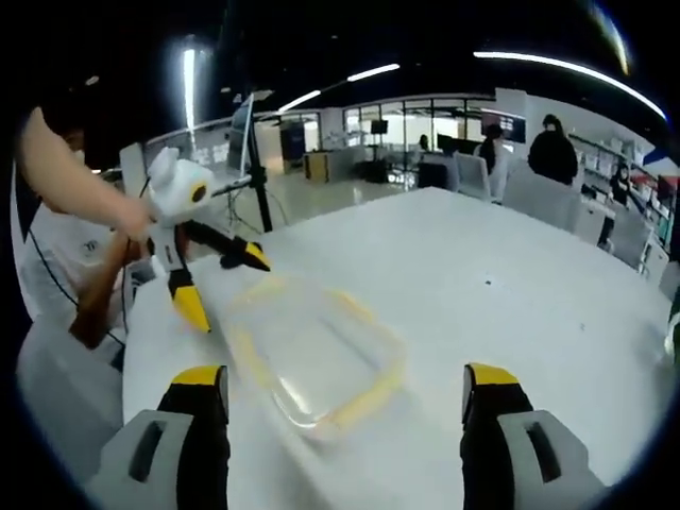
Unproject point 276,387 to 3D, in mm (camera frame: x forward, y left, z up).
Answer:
(212, 74, -138)

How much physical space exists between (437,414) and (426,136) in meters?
5.738

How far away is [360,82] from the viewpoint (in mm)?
4272

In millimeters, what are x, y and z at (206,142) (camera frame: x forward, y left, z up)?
(3943, 3154, 2734)

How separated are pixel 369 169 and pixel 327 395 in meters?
5.089

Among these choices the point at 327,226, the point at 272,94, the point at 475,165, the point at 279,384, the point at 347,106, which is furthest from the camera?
the point at 347,106

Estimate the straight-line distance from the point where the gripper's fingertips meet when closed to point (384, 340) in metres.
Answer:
0.149

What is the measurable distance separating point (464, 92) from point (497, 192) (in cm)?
431.2

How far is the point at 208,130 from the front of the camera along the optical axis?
3.830 meters

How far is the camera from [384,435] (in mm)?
161

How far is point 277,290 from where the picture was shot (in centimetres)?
36.6

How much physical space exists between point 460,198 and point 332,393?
2.987 ft

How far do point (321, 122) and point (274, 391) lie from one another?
573.1cm

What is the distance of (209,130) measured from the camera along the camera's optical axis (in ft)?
12.609

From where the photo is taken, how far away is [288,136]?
15.433 ft

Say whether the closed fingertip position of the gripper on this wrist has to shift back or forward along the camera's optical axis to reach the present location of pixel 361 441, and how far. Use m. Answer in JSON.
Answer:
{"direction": "forward", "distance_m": 0.029}

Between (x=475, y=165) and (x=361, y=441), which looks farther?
(x=475, y=165)

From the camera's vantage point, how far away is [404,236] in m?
0.525

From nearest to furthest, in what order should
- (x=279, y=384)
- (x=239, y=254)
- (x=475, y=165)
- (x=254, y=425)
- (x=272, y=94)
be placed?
(x=254, y=425) < (x=279, y=384) < (x=239, y=254) < (x=475, y=165) < (x=272, y=94)

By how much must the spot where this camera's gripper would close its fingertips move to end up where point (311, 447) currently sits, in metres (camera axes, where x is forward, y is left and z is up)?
(0.025, 0.041, -0.114)

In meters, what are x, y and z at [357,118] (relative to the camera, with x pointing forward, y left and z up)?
(4.682, -0.329, 3.488)

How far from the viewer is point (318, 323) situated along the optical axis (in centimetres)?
29.8

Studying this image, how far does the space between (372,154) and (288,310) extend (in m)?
5.242

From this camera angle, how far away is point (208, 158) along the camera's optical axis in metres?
4.070

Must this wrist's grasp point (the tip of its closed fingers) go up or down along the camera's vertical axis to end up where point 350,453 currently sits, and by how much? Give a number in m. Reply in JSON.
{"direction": "down", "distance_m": 0.115}

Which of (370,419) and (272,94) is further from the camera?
(272,94)

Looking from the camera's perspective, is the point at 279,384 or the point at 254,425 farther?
the point at 279,384
